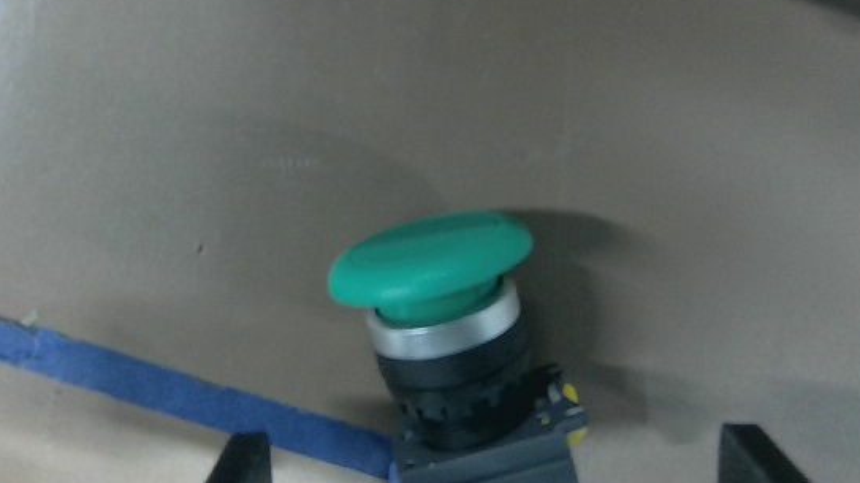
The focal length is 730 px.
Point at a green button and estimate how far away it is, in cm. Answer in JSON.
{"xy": [433, 270], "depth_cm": 13.5}
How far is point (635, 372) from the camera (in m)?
0.169
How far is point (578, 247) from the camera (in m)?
0.165
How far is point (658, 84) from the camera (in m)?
0.162
